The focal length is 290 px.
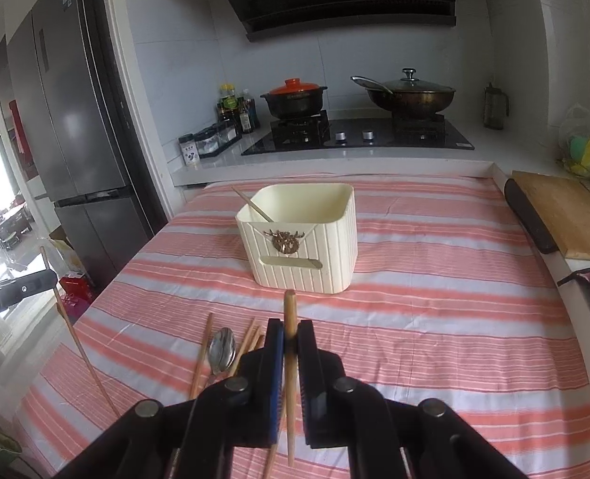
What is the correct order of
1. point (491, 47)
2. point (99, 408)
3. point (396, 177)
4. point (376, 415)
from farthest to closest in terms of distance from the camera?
point (491, 47) → point (396, 177) → point (99, 408) → point (376, 415)

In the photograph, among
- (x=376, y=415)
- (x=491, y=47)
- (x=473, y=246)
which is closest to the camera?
(x=376, y=415)

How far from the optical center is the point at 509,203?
0.524 meters

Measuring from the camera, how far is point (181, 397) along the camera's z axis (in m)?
0.313

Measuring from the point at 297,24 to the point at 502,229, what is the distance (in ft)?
3.518

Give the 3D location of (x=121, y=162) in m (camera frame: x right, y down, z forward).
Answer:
(-0.635, -0.292, 0.905)

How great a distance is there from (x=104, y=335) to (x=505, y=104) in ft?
4.699

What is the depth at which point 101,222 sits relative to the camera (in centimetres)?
115.0

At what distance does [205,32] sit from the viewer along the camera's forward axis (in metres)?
1.045

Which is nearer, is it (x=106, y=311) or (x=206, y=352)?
(x=206, y=352)

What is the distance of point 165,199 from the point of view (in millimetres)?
948

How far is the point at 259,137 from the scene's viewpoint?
1157 mm

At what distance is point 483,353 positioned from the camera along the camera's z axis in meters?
0.289

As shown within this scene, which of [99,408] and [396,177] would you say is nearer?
[99,408]

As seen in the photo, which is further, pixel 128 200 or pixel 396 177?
pixel 128 200

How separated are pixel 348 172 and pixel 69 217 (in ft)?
4.830

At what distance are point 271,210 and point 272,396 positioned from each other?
1.431 ft

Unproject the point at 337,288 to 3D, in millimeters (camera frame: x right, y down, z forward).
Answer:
(64, 72, 425)

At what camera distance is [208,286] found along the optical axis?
0.492 metres

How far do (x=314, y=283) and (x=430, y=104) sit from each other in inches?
28.79

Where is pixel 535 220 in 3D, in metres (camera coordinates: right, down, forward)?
(0.452, -0.040, 0.405)

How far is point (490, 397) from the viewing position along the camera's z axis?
0.239m

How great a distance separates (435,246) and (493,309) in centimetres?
16.5
